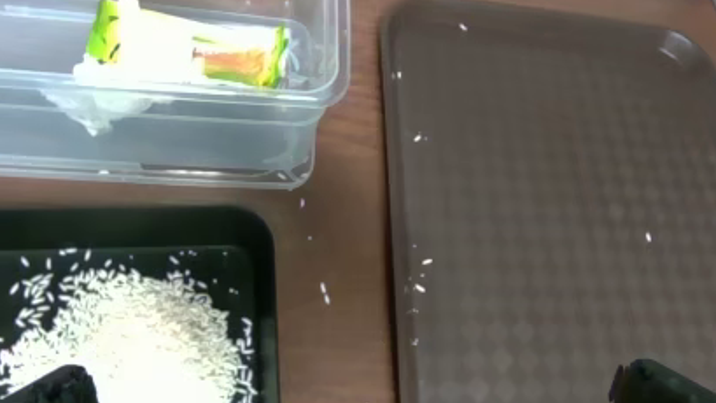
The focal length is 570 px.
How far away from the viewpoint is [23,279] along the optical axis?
32.1cm

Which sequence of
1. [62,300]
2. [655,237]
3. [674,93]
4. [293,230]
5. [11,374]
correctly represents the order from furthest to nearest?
[674,93]
[655,237]
[293,230]
[62,300]
[11,374]

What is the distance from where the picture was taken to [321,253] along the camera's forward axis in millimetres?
368

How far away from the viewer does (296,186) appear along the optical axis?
1.251 ft

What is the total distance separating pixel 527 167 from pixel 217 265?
0.234 meters

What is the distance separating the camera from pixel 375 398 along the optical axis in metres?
0.338

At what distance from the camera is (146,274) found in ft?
1.106

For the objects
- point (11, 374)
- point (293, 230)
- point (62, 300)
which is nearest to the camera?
point (11, 374)

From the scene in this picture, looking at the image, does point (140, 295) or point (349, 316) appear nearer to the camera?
point (140, 295)

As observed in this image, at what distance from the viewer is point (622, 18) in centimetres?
51.8

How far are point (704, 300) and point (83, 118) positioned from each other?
42.7 centimetres

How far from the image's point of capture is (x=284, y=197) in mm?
380

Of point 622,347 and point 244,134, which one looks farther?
point 622,347

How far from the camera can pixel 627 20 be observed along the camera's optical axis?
0.517 m

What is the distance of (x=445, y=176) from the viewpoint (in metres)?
0.407

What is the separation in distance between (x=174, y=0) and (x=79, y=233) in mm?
180

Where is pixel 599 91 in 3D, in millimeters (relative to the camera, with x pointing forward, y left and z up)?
(470, -200, 91)

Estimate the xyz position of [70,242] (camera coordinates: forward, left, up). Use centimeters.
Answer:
(33.2, 16.9, -2.4)

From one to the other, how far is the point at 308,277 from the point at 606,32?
1.127 ft

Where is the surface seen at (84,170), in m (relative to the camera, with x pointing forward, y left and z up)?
(0.357, 0.174, 0.020)

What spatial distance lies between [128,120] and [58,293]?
0.354 feet

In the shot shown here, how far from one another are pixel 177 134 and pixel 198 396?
14.8 cm

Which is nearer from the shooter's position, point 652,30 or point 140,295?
point 140,295
